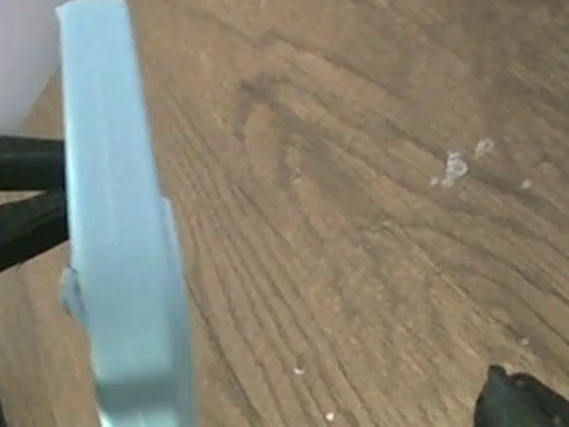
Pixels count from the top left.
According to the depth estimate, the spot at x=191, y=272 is 0.431 m from the camera.
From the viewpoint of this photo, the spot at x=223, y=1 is 0.473 m away.
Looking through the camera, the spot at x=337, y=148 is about 0.380 m away.
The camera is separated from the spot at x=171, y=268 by 0.099 m.
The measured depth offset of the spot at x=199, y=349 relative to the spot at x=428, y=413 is 0.097 m.
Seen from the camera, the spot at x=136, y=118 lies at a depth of 0.113 m.
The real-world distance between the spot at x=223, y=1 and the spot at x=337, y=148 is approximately 0.149 m.
